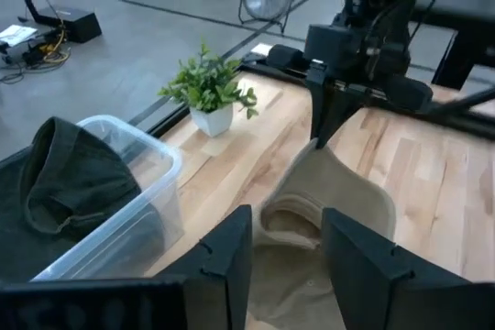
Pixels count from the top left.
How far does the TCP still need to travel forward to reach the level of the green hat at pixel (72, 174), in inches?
10.7 inches
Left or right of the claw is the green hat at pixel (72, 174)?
left
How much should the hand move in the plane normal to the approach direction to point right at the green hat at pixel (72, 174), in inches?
left by 10.5 inches / down by 3.4 inches
